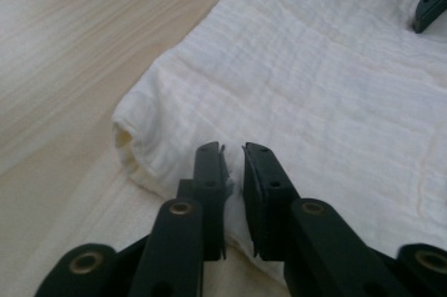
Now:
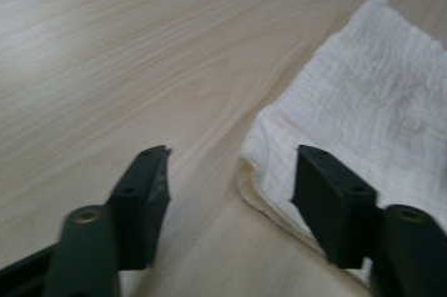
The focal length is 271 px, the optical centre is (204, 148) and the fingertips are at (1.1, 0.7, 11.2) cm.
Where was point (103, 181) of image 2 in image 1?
[47, 186]
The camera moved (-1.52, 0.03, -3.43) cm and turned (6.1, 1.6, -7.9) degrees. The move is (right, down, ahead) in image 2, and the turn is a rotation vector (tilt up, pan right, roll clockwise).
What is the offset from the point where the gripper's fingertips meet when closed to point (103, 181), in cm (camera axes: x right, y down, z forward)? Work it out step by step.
Same point in image 1: (47, 186)
Lens distortion: small
Corrected for the turn = (47, 186) rotated by (-6.1, -1.6, 7.9) degrees = (28, 193)
Parallax in x = 28 - 103 = -75 px
Pixels from centre = 28 - 204 = -176 px
Depth = (focal length * move right - pixels from centre * move ahead) / parallax = (271 * (-1.52) - (-176) * (-3.43)) / (-75) = (-411.92 - 603.68) / (-75) = -1015.6 / (-75) = 13.5 cm
Right of the camera = (x - centre x) * depth / focal length = (103 - 204) * 13.5 / 271 = -5.0 cm
Down from the camera = (y - centre y) * depth / focal length = (181 - 148) * 13.5 / 271 = 1.6 cm
From the fingertips = (right, down, depth) - fingertips = (-5.0, 1.6, 13.5) - (1.1, 0.7, 11.2) = (-6.1, 0.9, 2.3) cm
Is that point where the fingertips would close? no
